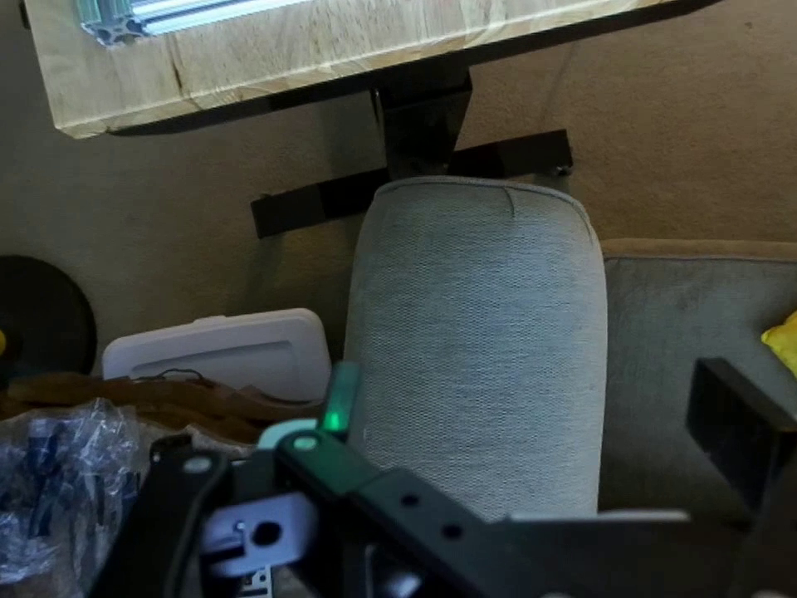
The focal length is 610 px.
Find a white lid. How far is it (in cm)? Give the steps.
Pixel: (255, 350)
Edges: (103, 355), (328, 355)
Size in the image = 328 - 103 = 225 px
Actual size ~ 41.3 cm
Distance = focal length * actual size / size in the image = 610 * 41.3 / 225 = 112.0 cm
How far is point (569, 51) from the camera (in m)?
1.262
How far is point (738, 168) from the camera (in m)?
1.262
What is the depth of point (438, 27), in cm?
47.2
